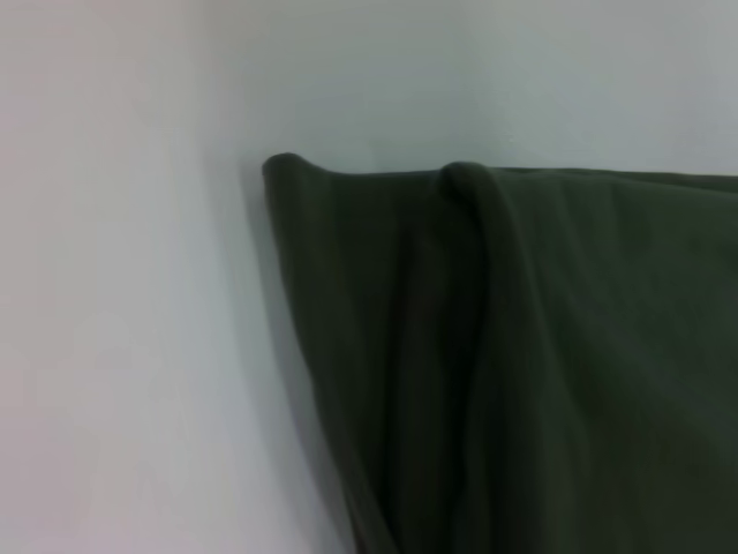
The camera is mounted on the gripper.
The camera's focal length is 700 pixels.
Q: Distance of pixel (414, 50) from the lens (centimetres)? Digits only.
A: 25.6
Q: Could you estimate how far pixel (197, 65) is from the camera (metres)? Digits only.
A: 0.210
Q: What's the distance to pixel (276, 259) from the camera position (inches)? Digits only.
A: 8.1
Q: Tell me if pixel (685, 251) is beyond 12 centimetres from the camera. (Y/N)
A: Y
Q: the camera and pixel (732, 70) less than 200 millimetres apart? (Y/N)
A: N
